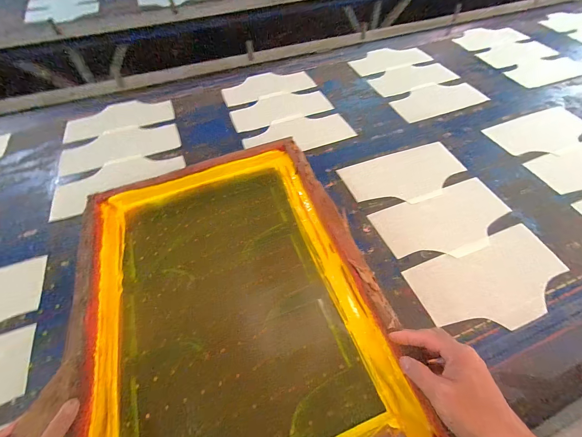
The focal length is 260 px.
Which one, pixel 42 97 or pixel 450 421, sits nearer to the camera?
pixel 450 421

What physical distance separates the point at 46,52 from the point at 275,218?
1658 millimetres

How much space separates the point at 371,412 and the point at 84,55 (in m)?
1.970

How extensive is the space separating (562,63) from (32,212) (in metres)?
1.917

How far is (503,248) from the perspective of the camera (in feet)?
1.877

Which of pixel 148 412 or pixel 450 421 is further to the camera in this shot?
pixel 148 412

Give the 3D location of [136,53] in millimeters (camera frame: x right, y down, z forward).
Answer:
(-844, -900, 1429)

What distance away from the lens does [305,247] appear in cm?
54.8

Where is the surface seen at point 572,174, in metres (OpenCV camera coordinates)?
(0.856, -0.135, 0.793)

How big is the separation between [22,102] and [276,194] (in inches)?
44.13

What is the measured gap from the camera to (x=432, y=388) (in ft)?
0.950

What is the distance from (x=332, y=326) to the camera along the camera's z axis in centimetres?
44.9

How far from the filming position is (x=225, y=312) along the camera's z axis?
495 mm

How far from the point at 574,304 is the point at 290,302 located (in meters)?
0.554

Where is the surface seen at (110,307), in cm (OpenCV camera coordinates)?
(-34.8, 17.1, 50.5)

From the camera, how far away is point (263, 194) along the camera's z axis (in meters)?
0.653

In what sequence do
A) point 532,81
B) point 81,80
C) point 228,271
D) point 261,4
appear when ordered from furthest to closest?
1. point 261,4
2. point 81,80
3. point 532,81
4. point 228,271

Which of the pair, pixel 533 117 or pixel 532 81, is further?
pixel 532 81

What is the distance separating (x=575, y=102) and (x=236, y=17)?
1732mm

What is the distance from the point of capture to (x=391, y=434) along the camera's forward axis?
0.335m

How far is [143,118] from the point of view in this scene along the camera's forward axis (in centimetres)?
87.8

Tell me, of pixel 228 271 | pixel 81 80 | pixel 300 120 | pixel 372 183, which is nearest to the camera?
pixel 228 271

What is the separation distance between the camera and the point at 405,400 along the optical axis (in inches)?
14.54
